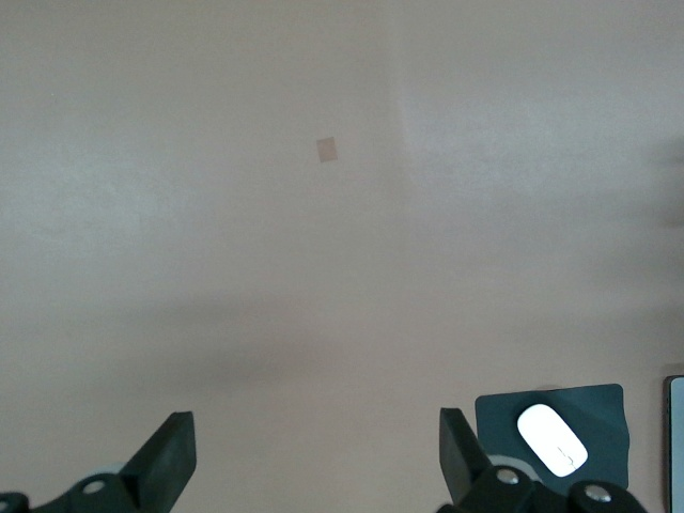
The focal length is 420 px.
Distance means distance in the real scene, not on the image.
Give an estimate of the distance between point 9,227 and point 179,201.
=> 23.8 cm
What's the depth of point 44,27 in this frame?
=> 53.2 cm
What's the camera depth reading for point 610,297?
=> 55.8 cm
